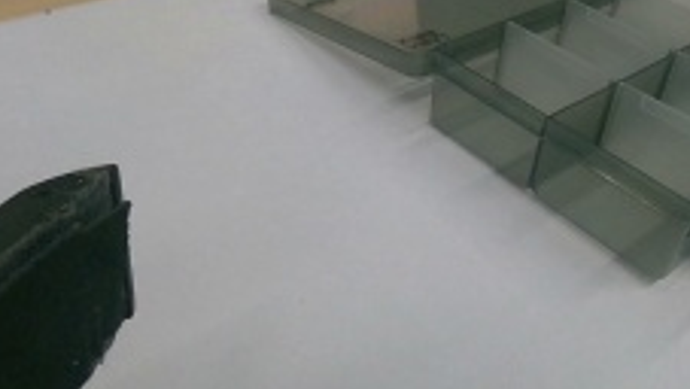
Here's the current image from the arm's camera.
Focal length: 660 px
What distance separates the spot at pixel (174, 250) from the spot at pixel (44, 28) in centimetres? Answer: 18.4 centimeters
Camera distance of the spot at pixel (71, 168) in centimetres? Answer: 27.6 centimeters
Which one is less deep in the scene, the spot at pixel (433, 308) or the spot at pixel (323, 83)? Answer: the spot at pixel (433, 308)
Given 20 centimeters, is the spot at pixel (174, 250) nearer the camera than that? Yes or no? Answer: no
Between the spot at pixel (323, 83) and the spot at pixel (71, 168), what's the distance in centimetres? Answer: 12.5 centimeters
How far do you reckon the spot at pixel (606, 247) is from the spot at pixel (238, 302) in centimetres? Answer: 14.3 centimeters
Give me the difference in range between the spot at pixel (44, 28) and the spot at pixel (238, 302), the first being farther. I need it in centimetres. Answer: 12.7 centimeters
